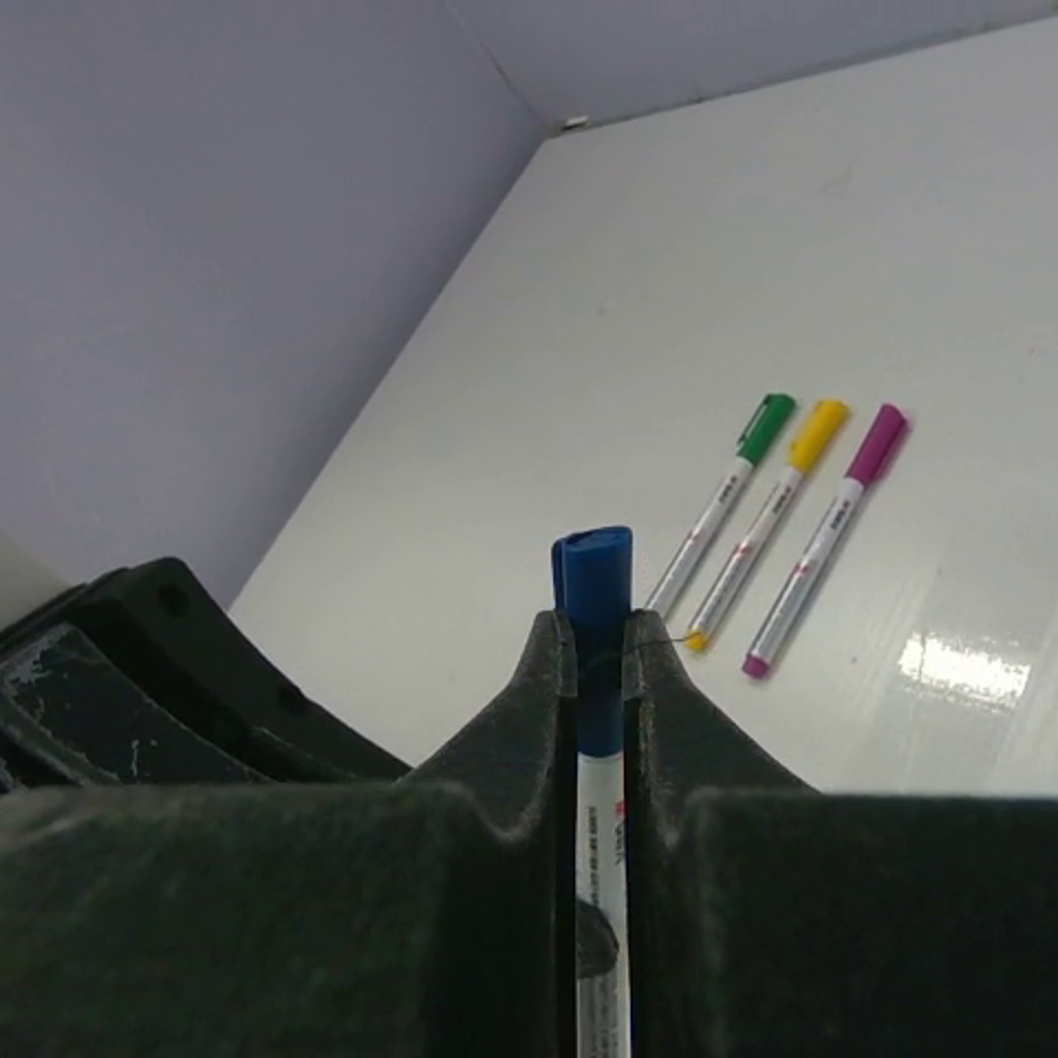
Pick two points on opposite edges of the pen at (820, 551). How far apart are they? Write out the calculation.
Real span ≈ 13.8 cm
Endpoints: (752, 676), (897, 411)
Span in the image = √((897 − 752)² + (676 − 411)²) = 302 px
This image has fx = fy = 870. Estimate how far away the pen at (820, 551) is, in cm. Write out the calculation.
Depth = focal length × real span / span in the image = 870 × 13.8 / 302 = 39.8 cm
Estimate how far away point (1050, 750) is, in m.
0.292
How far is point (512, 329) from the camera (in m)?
0.662
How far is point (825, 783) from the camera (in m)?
0.331
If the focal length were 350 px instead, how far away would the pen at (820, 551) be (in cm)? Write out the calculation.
Depth = focal length × real span / span in the image = 350 × 13.8 / 302 = 16.0 cm
